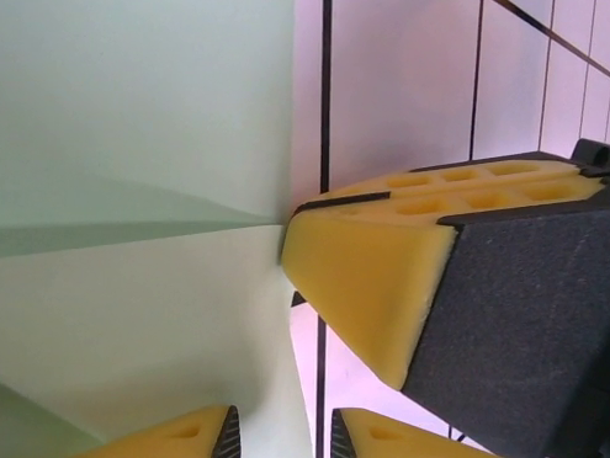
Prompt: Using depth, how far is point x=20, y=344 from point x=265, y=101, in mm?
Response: about 69mm

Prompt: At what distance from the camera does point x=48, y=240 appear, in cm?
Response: about 7.5cm

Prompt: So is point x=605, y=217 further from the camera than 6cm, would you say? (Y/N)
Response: Y

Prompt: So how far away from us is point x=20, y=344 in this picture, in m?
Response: about 0.073m

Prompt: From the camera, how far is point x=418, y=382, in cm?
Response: about 9.5cm

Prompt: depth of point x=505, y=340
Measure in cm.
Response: about 9.0cm

